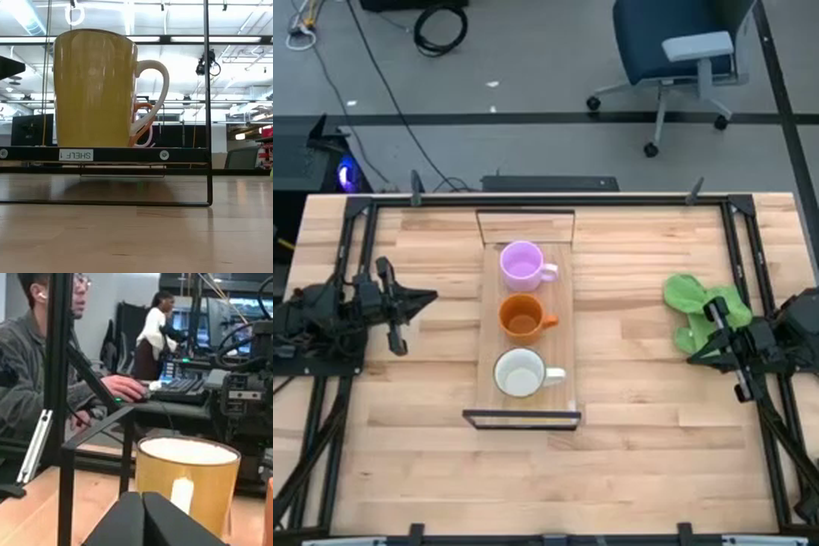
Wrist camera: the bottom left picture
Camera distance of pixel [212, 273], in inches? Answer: 206.4 in
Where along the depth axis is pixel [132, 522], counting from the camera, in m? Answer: 0.085 m
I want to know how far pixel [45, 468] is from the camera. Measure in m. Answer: 0.805 m
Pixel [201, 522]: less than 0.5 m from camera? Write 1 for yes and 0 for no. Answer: 1
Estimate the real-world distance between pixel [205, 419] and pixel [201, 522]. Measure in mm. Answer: 830 mm
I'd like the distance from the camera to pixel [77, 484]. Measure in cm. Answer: 75.1 cm
